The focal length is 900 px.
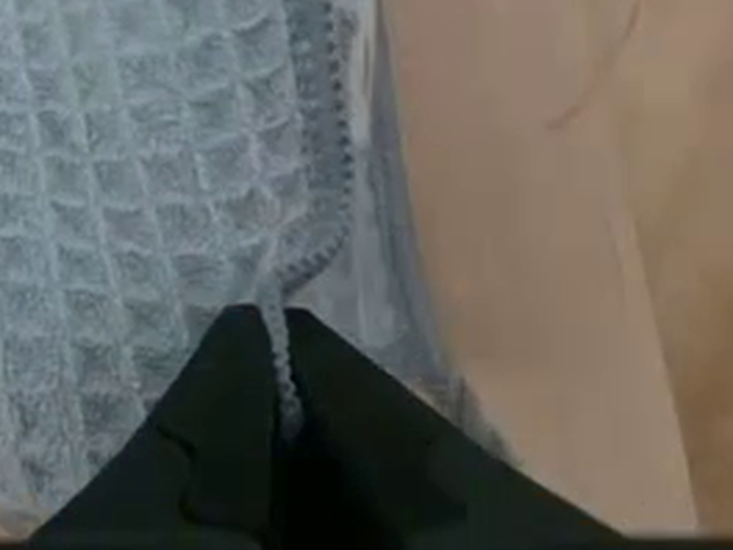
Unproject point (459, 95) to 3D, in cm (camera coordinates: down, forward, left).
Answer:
(-3.0, 15.1, -1.5)

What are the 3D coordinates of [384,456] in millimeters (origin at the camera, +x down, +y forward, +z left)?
(14, 73, -1)

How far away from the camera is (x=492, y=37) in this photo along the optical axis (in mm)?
150

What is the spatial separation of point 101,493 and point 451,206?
0.330ft

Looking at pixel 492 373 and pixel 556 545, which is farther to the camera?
pixel 492 373

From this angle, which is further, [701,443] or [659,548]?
[701,443]

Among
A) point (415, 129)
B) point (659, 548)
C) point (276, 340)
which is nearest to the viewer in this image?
point (659, 548)

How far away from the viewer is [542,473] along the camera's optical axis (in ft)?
0.546

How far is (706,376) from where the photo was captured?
0.167 metres

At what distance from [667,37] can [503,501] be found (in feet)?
0.358

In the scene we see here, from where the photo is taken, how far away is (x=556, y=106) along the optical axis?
0.153 m

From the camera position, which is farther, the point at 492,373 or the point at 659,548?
the point at 492,373

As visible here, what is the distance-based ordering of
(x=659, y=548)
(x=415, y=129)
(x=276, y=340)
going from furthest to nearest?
(x=415, y=129)
(x=276, y=340)
(x=659, y=548)

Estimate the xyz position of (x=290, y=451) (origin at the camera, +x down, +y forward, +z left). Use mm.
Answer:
(17, 89, 8)

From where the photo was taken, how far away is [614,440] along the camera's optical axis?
0.167 meters

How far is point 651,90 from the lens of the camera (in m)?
0.155

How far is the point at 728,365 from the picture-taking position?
0.167 m

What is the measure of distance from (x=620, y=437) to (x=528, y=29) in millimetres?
71

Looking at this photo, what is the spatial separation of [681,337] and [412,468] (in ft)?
0.345

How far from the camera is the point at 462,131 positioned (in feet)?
0.498

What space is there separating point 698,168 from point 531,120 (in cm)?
2.9

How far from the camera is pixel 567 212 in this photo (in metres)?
0.157

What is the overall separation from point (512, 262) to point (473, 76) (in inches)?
1.25
